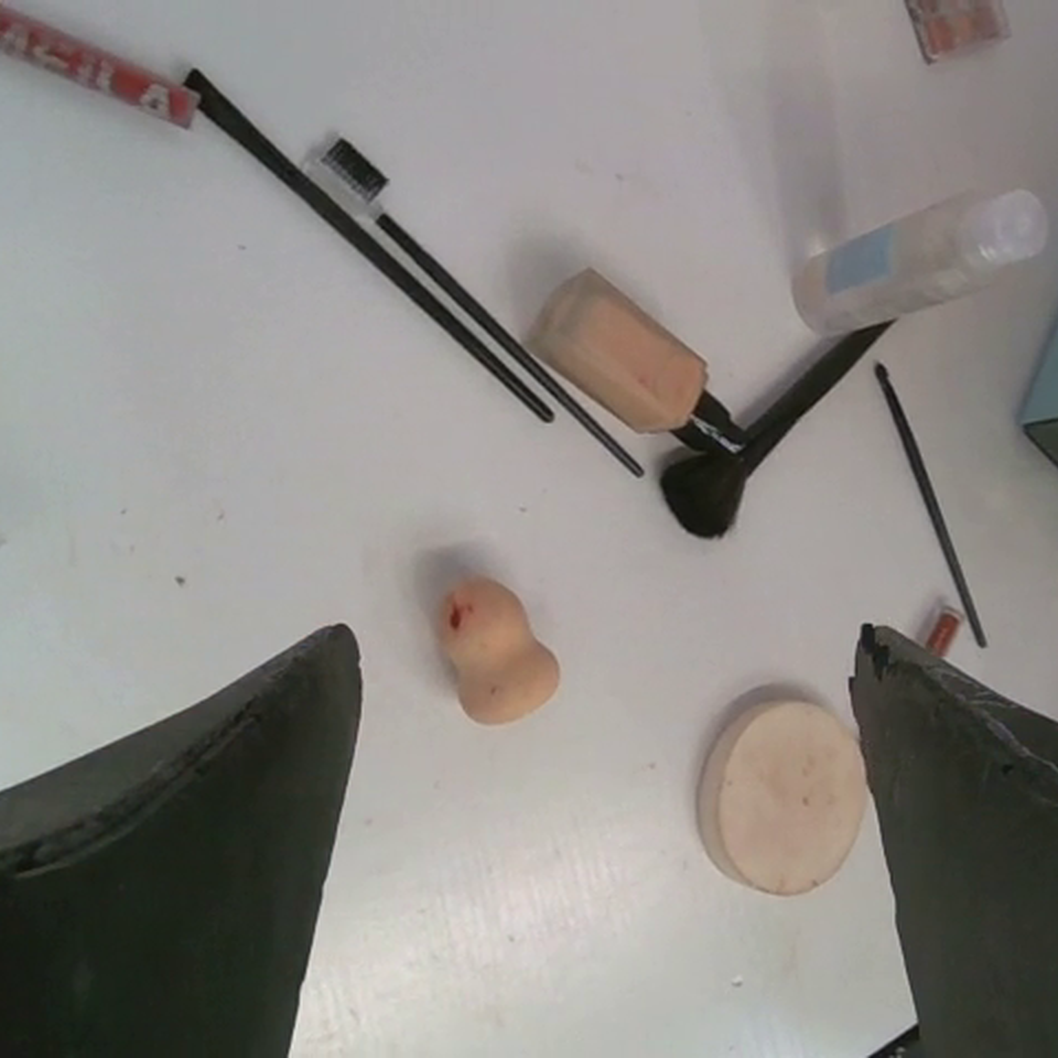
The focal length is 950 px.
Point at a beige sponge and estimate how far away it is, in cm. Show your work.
Position in the image: (499, 651)
Edge pixels: (450, 589), (528, 714)
Size in the image = sqrt((528 - 450)**2 + (714 - 589)**2) = 147 px
True size ~ 5.3 cm
Distance from the camera = focal length * true size / size in the image = 950 * 5.3 / 147 = 34.3 cm
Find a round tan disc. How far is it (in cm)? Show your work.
Position in the image: (783, 787)
Edge pixels: (743, 885), (821, 704)
Size in the image = sqrt((821 - 743)**2 + (885 - 704)**2) = 197 px
True size ~ 8.8 cm
Distance from the camera = focal length * true size / size in the image = 950 * 8.8 / 197 = 42.4 cm
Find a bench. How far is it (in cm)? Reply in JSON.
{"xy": [228, 441], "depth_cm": 32.4}
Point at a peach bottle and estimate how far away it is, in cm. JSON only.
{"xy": [624, 353], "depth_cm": 37.2}
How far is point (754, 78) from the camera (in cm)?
45.1
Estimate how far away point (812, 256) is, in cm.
45.7
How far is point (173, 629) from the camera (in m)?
0.313
